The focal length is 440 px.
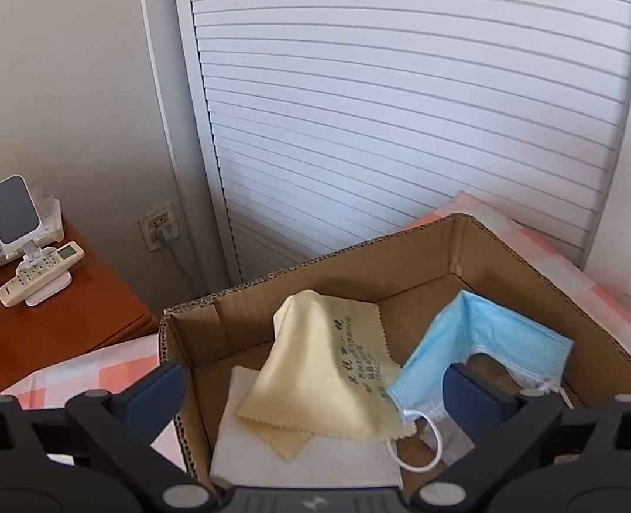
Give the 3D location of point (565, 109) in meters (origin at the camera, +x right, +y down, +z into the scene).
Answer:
(0.250, -0.149, 0.368)

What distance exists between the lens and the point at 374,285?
348mm

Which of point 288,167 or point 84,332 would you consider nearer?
point 84,332

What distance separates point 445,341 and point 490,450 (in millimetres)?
198

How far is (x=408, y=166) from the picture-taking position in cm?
55.5

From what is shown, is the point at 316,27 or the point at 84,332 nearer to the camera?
the point at 84,332

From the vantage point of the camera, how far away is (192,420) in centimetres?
23.9

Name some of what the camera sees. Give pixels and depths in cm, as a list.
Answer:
- cardboard box [610,345]: 22.2 cm
- yellow cloth [325,375]: 26.6 cm

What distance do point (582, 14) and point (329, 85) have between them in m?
0.357

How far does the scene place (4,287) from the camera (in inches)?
18.65

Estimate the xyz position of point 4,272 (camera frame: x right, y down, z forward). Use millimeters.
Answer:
(-470, 22, 540)

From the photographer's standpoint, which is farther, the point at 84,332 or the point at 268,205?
the point at 268,205

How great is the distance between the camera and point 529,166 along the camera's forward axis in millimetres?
431

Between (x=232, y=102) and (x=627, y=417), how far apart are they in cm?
77.7

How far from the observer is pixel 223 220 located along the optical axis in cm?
98.6

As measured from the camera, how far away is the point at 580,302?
35.0 cm

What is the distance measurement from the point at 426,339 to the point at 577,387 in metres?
0.122

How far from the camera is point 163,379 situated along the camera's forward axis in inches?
4.80
